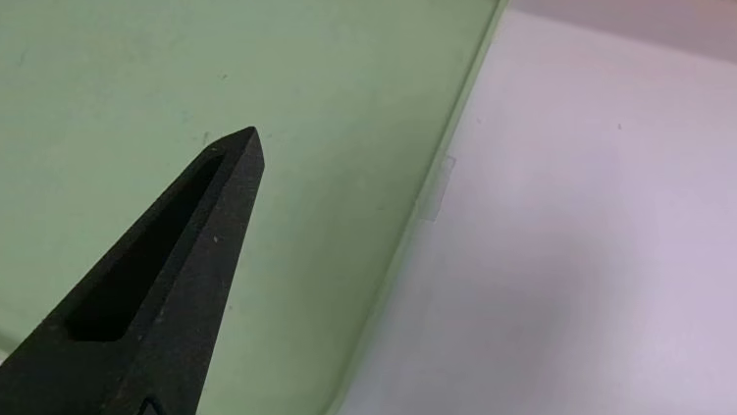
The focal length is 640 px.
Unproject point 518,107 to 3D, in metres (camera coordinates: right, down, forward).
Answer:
(0.068, -0.045, 0.281)

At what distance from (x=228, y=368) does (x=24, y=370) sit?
19.5 cm

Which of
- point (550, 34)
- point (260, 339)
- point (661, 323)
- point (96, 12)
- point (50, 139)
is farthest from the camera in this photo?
point (96, 12)

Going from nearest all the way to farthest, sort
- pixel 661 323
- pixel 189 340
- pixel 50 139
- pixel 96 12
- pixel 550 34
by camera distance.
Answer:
pixel 189 340, pixel 661 323, pixel 550 34, pixel 50 139, pixel 96 12

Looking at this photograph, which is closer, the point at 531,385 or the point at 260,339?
the point at 531,385

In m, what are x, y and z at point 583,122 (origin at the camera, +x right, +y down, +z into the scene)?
(0.096, -0.038, 0.273)

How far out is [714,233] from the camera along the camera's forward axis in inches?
9.65

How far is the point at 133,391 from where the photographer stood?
73 mm

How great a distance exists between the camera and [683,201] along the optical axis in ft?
0.827

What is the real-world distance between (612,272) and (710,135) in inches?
3.07

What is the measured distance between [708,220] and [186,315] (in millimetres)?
229

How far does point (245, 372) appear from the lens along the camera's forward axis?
0.259 meters

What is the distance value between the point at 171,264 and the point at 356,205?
0.631 ft

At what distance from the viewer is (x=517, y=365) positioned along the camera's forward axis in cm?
24.2

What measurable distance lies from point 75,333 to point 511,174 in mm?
216

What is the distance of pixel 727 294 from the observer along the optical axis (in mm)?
236

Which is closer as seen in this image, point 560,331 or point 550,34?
point 560,331

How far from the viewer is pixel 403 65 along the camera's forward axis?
29.8cm

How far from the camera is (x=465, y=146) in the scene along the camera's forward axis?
0.279m

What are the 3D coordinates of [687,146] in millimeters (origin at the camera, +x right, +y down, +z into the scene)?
(138, -26, 260)

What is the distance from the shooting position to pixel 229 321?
0.268 metres

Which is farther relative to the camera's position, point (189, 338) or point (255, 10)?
point (255, 10)

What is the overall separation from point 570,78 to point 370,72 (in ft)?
0.306
